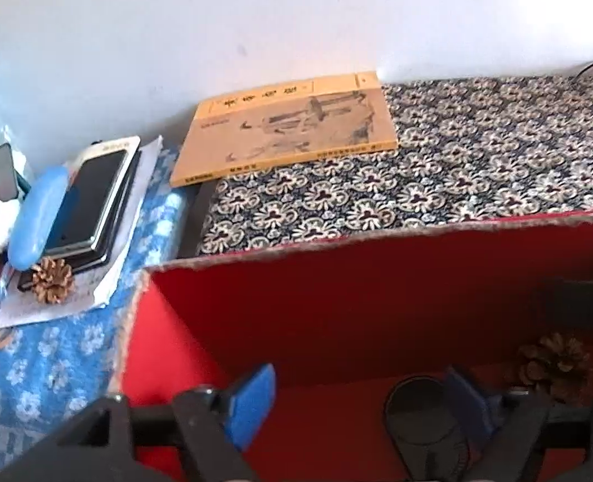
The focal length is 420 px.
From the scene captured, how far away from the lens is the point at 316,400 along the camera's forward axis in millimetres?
238

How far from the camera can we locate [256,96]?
1.719ft

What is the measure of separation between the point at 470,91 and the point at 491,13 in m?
0.12

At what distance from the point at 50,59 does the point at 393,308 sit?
0.60 meters

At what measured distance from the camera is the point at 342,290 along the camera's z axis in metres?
0.18

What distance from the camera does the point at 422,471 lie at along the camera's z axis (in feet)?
0.61

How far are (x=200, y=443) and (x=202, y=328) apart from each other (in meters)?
0.13

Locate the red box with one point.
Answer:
[328, 301]

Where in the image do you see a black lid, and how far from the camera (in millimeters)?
(422, 423), 204 millimeters

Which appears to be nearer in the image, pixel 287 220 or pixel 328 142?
pixel 287 220

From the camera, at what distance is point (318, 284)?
179mm

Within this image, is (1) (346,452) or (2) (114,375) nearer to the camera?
(2) (114,375)

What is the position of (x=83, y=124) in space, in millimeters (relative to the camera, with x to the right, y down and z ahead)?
(-339, -184, 573)

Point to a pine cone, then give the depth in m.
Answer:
(553, 365), 0.186 m

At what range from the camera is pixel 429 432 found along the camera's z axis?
19.9 centimetres

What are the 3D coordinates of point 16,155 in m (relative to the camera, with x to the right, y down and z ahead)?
(-0.460, -0.144, 0.549)

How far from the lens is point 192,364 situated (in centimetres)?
20.1

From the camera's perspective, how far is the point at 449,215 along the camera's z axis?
33.1cm

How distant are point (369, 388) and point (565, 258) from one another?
0.446 feet

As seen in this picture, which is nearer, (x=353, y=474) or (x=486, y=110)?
(x=353, y=474)
